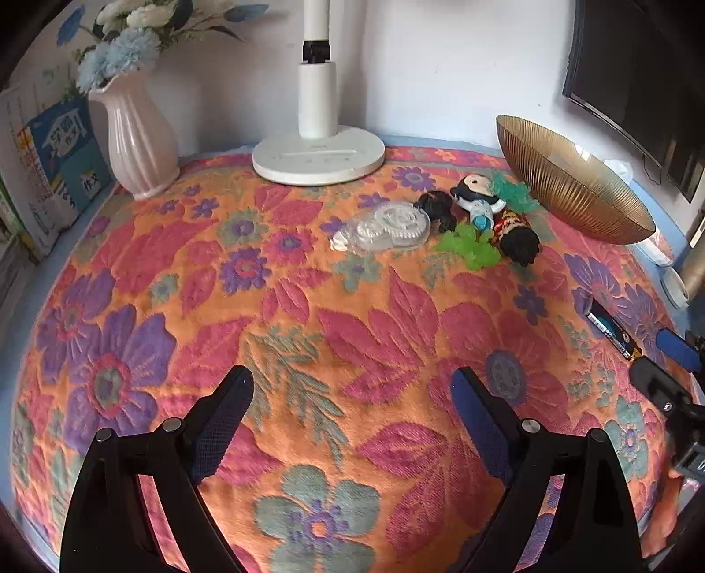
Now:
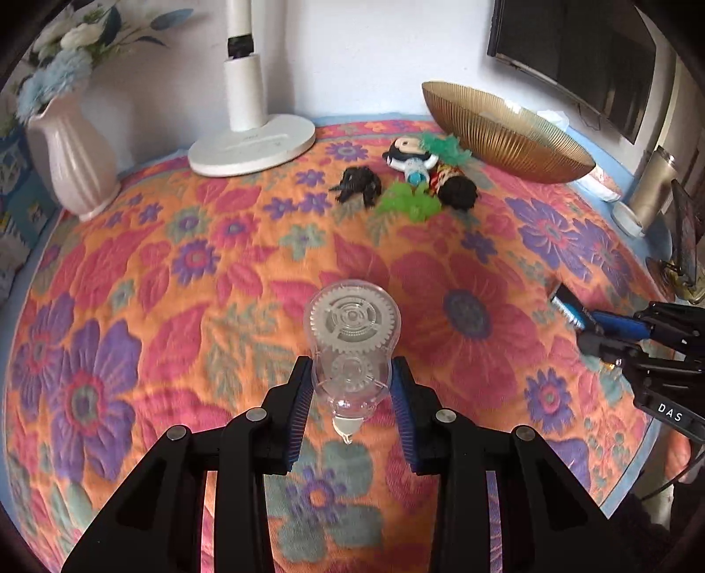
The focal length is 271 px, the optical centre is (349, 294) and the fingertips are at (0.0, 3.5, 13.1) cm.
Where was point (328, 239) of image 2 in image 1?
[383, 274]
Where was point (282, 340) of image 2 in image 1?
[320, 374]
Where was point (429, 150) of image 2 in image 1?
[498, 194]
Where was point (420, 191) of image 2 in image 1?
[484, 238]
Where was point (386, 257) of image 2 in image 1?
[439, 303]
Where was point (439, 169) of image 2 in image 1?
[504, 215]
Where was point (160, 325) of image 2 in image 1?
[198, 329]
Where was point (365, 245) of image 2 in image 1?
[419, 287]
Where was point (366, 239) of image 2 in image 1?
[422, 280]
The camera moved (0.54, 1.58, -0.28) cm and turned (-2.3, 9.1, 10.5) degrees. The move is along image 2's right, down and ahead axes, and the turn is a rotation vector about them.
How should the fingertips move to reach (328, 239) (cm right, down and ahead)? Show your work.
In image 1: (383, 274)
Lens distortion: small
With the camera's turn undone = (383, 274) rotated by (2.3, -9.1, -10.5) degrees = (335, 261)
Disparity in y = 261 - 239 = 22 px
Pixels from centre = 261 - 294 = -33 px
Depth = (focal length * move down - pixels from centre * move ahead) / disparity = (271 * 1.58 - (-33) * (-0.28)) / 22 = (428.18 - 9.24) / 22 = 418.94 / 22 = 19.0 cm
Right of the camera = (x - centre x) * depth / focal length = (328 - 349) * 19.0 / 271 = -1.5 cm
Down from the camera = (y - centre y) * depth / focal length = (239 - 294) * 19.0 / 271 = -3.9 cm
Offset = (right, down, depth) - fingertips = (-1.5, -3.9, 19.0) - (0.0, 3.5, 13.1) = (-1.5, -7.4, 5.9) cm
Between the fingers? no
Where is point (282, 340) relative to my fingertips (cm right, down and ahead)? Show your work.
In image 1: (320, 374)
Lens distortion: small
With the camera's turn undone = (320, 374) rotated by (2.3, -9.1, -10.5) degrees = (291, 372)
Disparity in y = 372 - 340 = 32 px
Pixels from centre = 372 - 294 = 78 px
Depth = (focal length * move down - pixels from centre * move ahead) / disparity = (271 * 1.58 - 78 * (-0.28)) / 32 = (428.18 - (-21.84)) / 32 = 450.02 / 32 = 14.1 cm
Right of the camera = (x - centre x) * depth / focal length = (282 - 349) * 14.1 / 271 = -3.5 cm
Down from the camera = (y - centre y) * depth / focal length = (340 - 294) * 14.1 / 271 = 2.4 cm
Offset = (right, down, depth) - fingertips = (-3.5, 2.4, 14.1) - (0.0, 3.5, 13.1) = (-3.5, -1.1, 1.0) cm
Between the fingers? maybe
